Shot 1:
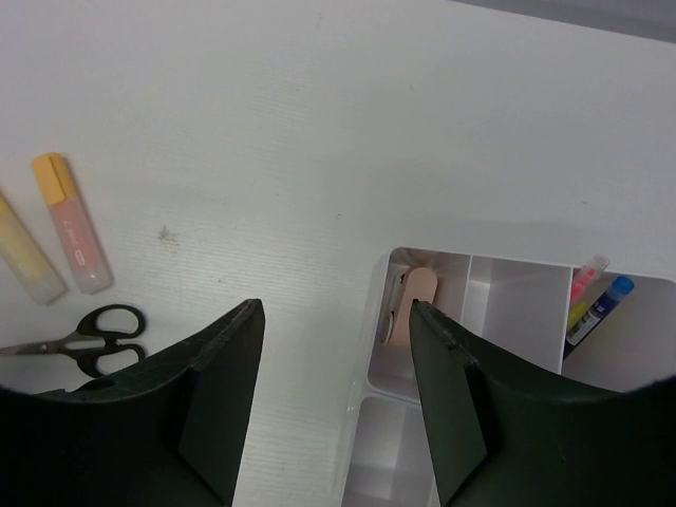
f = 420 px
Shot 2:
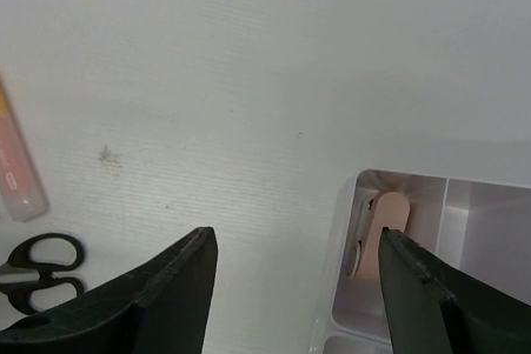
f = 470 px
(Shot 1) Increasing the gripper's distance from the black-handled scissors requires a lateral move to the right.
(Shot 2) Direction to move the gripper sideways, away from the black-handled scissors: right.
